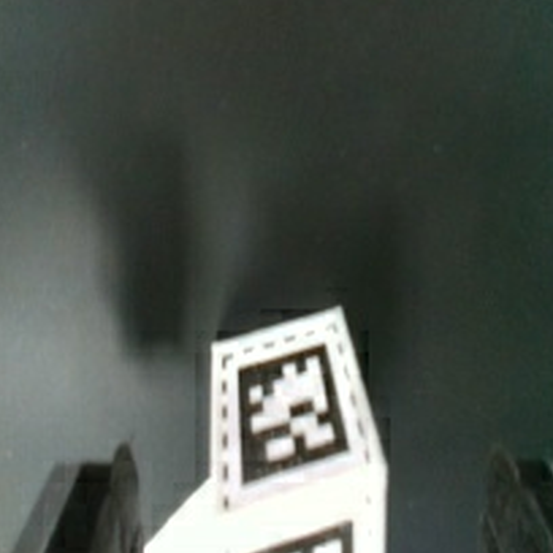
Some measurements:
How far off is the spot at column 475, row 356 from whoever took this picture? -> Somewhere near 11.0 centimetres.
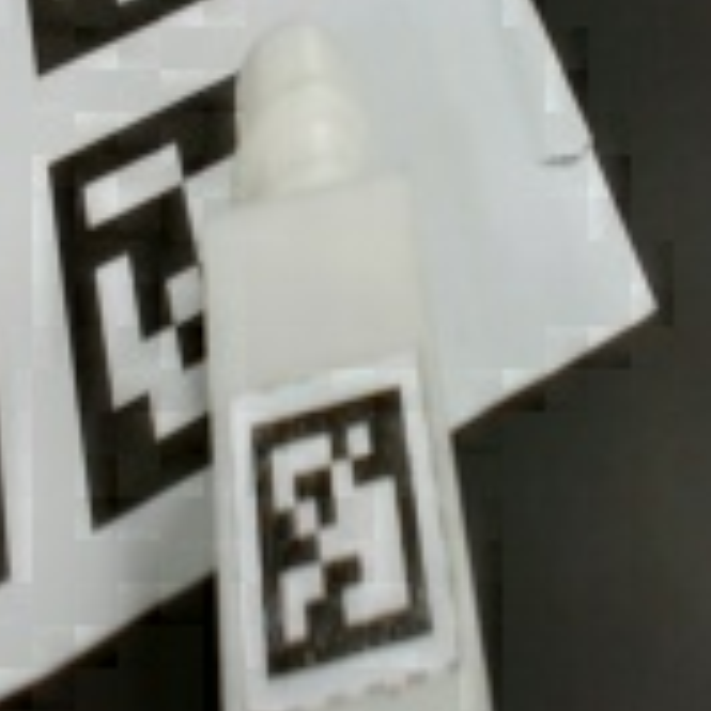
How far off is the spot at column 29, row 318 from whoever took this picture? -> Somewhere near 15.0 centimetres.
